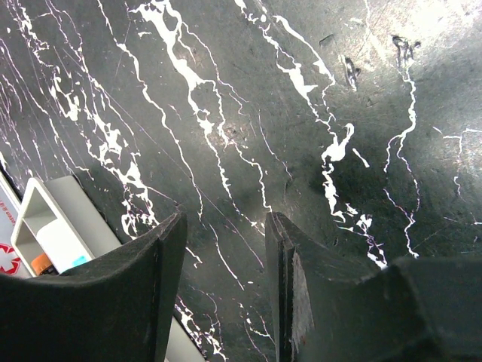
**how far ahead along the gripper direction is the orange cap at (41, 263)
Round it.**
Looks like 6 cm.

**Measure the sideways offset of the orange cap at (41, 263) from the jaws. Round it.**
About 21 cm left.

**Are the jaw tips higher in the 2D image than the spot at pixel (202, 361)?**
Yes.

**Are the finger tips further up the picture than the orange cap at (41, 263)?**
Yes.

